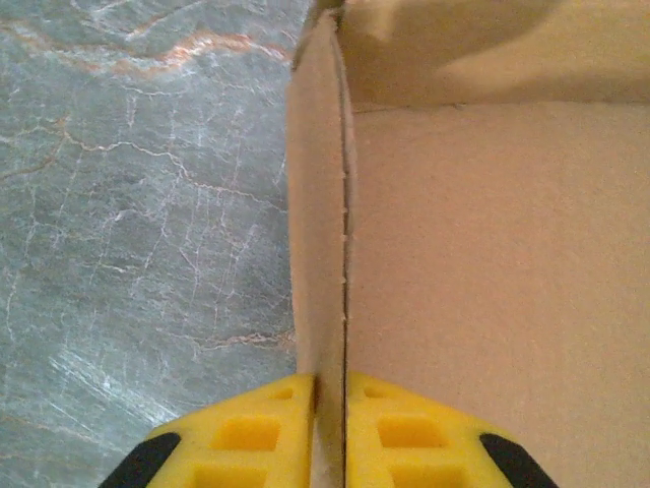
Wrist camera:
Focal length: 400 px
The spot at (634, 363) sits 14.9 centimeters from the camera.
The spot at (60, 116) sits 14.1 centimeters from the camera.
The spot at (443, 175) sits 12.9 centimeters from the camera.
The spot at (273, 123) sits 14.4 centimeters from the camera.
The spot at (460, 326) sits 13.5 centimeters from the camera.
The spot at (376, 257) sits 12.6 centimeters from the camera.
